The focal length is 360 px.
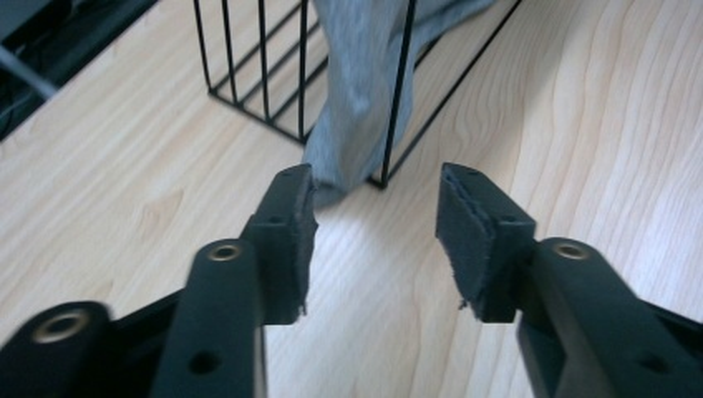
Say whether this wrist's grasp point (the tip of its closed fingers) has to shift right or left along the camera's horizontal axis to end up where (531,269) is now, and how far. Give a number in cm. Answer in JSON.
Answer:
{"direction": "right", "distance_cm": 2.8}

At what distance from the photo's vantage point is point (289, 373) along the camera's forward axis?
17.3 centimetres

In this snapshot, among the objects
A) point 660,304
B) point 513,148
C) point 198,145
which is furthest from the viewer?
point 198,145

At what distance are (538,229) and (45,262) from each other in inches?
11.77

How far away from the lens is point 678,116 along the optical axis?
0.196 m

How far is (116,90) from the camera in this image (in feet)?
0.978

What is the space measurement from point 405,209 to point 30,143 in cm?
30.5

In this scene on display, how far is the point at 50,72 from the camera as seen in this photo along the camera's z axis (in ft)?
4.700

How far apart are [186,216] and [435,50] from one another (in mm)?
201

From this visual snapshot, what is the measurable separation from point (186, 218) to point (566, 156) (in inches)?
8.99

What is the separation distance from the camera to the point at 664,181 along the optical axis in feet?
0.599

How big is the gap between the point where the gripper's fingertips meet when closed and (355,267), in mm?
87

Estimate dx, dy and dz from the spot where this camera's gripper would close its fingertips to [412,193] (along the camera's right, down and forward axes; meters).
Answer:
(0.025, -0.005, 0.094)

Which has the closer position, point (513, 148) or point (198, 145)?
point (513, 148)

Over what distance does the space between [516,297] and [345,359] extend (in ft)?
0.374

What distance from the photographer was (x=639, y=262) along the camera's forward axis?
16.8cm

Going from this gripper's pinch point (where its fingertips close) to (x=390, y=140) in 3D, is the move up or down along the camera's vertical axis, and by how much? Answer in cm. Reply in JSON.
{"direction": "up", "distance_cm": 3.5}

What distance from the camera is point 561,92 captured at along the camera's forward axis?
0.218m

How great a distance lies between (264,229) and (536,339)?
6.1 cm

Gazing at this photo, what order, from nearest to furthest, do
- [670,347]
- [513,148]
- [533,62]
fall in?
[670,347]
[513,148]
[533,62]

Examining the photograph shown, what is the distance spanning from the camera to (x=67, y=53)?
1.474m

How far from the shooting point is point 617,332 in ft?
0.177

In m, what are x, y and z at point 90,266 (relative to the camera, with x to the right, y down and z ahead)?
(-0.164, 0.042, 0.224)

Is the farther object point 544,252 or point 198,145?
point 198,145

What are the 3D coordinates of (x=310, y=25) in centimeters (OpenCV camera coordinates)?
(-3.3, -14.2, 29.3)

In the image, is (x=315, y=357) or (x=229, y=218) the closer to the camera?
(x=315, y=357)

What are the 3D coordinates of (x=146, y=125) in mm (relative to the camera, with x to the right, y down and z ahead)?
(-156, -56, 272)
